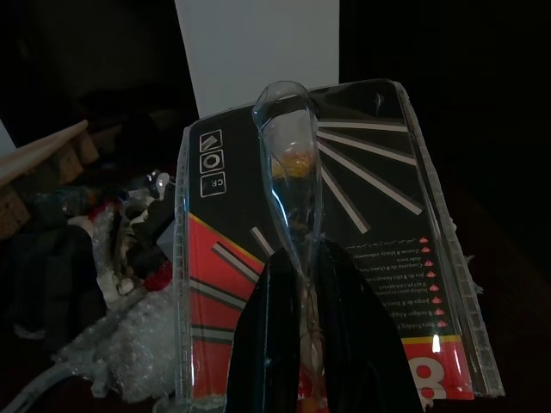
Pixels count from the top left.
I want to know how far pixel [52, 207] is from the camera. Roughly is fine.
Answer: 41 cm
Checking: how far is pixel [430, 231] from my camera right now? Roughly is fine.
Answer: 11 cm
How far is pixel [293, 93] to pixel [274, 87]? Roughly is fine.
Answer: 1 cm
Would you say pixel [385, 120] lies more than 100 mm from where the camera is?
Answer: yep
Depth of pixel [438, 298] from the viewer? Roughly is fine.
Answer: 11 cm
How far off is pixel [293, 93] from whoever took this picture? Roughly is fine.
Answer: 14 cm
